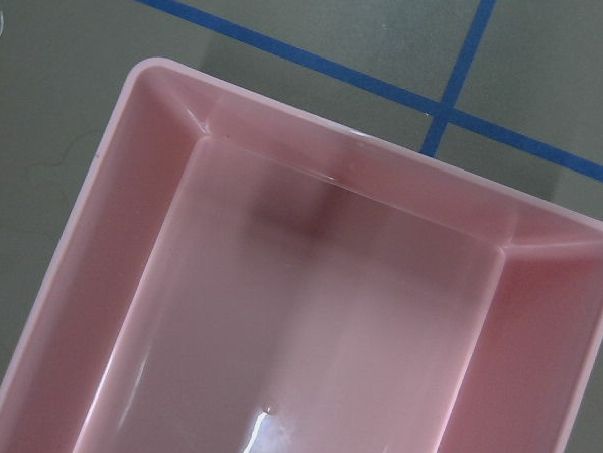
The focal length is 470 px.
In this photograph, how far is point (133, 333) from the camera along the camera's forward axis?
0.310 m

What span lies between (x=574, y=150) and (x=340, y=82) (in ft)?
0.540

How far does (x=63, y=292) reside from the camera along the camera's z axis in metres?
0.225

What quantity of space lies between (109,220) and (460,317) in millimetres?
224

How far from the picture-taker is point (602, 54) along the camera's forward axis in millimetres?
319

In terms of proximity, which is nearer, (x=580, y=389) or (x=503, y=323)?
(x=580, y=389)

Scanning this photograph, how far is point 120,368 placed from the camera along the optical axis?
12.15 inches

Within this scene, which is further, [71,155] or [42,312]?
[71,155]

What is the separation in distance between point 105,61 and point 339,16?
16.6cm

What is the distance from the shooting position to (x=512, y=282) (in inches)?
11.52

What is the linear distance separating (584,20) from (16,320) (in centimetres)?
44.0

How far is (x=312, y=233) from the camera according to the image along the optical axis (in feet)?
1.024

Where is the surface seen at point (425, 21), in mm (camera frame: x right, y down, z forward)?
(85, -141, 322)

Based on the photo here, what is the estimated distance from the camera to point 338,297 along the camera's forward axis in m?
0.310

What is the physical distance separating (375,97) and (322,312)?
150 millimetres

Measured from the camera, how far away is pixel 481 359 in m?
0.296

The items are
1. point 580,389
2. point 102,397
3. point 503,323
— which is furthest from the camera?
point 102,397

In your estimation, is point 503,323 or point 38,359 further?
point 503,323

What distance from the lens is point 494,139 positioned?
317 millimetres

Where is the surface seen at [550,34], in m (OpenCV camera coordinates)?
(0.171, -0.132, 0.320)

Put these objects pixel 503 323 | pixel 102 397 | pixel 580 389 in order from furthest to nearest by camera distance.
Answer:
pixel 102 397, pixel 503 323, pixel 580 389

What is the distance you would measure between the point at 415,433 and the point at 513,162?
191 millimetres

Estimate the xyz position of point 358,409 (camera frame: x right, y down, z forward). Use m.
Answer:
(0.037, 0.119, 0.306)
